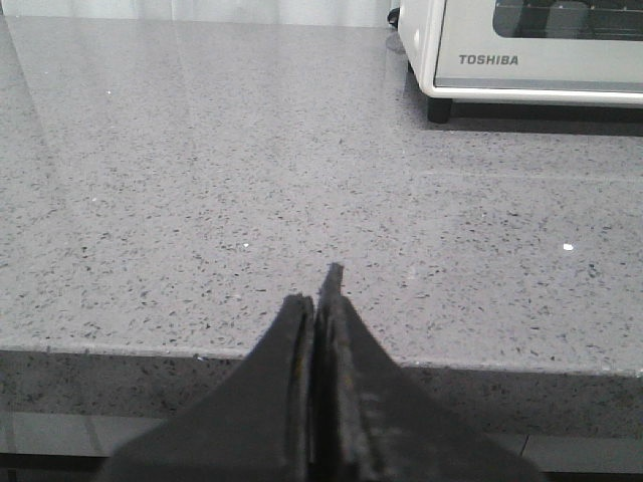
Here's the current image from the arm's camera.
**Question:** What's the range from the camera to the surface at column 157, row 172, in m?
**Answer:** Close to 0.309 m.

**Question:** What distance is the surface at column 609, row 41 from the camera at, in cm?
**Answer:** Its depth is about 33.4 cm.

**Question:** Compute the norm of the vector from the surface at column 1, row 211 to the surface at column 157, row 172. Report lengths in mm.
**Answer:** Approximately 85 mm.

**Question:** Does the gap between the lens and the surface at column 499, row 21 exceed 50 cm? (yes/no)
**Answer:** No.

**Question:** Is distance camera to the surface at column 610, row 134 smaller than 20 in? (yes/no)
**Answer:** Yes.

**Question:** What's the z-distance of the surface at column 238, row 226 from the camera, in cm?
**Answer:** I'd estimate 25.7 cm.

